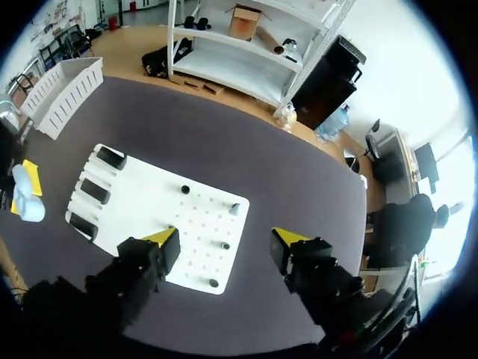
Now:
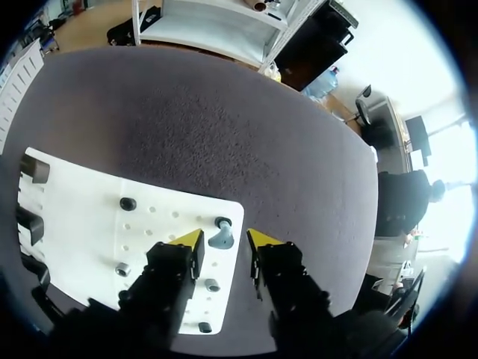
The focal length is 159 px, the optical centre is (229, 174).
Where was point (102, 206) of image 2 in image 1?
[166, 189]
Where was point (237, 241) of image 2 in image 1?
[243, 221]
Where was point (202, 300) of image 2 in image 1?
[216, 258]
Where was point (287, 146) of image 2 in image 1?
[280, 171]
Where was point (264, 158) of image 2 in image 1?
[264, 176]
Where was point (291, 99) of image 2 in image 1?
[287, 141]
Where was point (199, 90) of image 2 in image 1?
[228, 133]
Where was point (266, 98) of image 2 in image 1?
[269, 140]
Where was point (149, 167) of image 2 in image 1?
[198, 173]
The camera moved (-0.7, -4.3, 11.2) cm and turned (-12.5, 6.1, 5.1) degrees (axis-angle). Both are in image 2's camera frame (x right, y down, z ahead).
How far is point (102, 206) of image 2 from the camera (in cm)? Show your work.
Same point in image 1: (166, 189)
Lens distortion: too large to triangulate
Estimated depth: about 10.3 cm
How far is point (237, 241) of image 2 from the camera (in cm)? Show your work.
Same point in image 1: (243, 221)
Lens distortion: too large to triangulate
Estimated depth: about 13.6 cm
